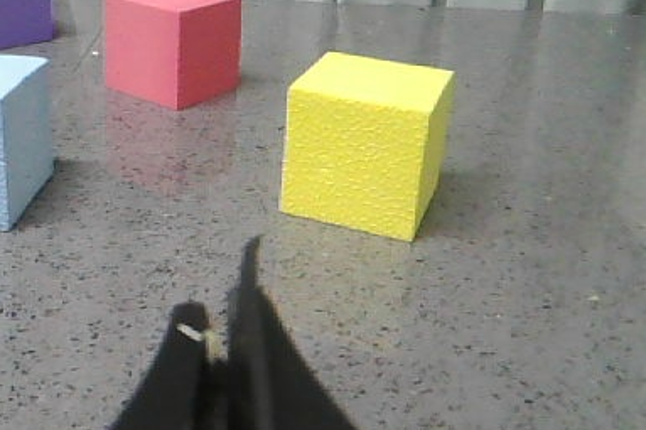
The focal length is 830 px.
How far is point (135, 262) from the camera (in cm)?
33.0
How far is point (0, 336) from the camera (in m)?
0.282
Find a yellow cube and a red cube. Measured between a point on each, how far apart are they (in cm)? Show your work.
Yellow cube: pixel (366, 120), depth ≈ 34.0 cm
Red cube: pixel (171, 29), depth ≈ 47.3 cm
Gap in the image plane ≈ 10.2 cm
Depth gap = 47.3 - 34.0 = 13.3 cm
Straight-line distance = √(gap in the image plane² + depth gap²) = √(10.2² + 13.3²) = 16.8 cm
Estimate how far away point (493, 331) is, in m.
0.294
